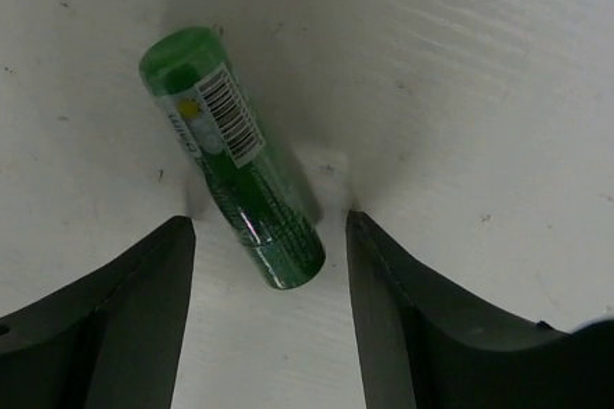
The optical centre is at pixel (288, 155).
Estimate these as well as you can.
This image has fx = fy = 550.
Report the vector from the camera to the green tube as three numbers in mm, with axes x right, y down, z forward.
(-20, -16, 110)
